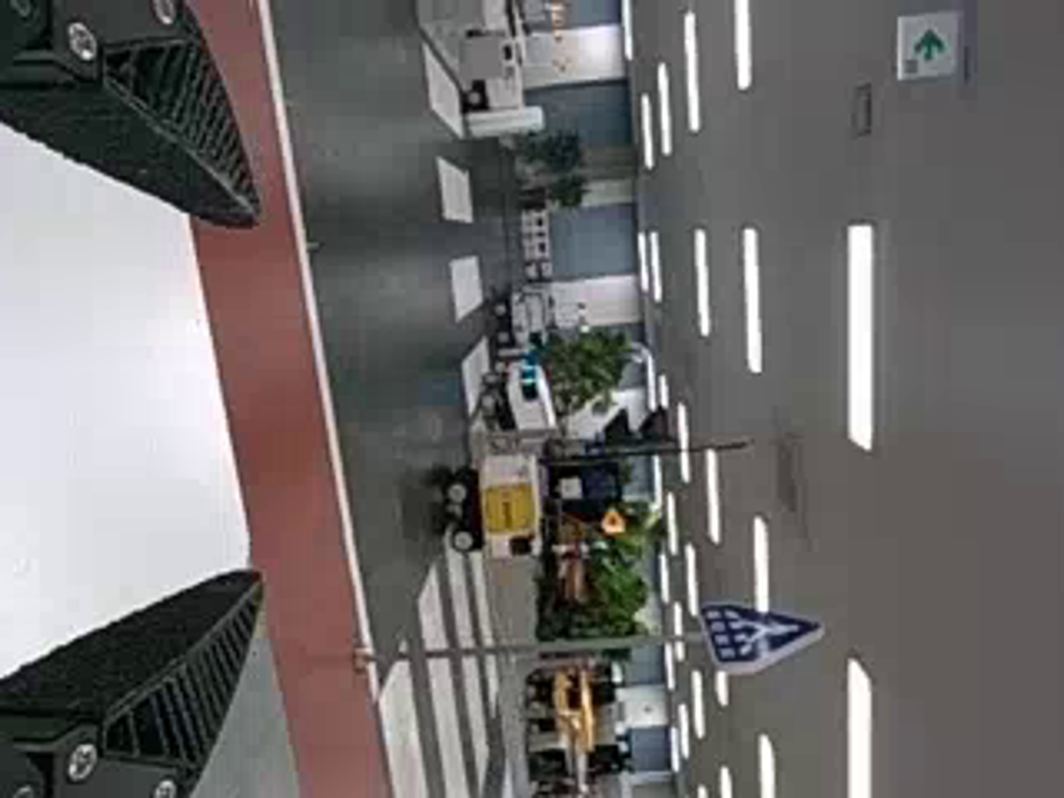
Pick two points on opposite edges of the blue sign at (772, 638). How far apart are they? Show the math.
Real size ~ 43.7 cm
Edges: (706, 638), (816, 638)
Size in pixels = 816 - 706 = 110 px
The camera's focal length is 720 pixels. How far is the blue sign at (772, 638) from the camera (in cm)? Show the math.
Distance = focal length * real size / size in pixels = 720 * 43.7 / 110 = 286.0 cm
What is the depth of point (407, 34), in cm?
558.0
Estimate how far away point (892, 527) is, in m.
3.844
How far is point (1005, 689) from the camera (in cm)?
284.8
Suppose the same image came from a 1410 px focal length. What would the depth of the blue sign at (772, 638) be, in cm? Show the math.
Distance = focal length * real size / size in pixels = 1410 * 43.7 / 110 = 560.2 cm
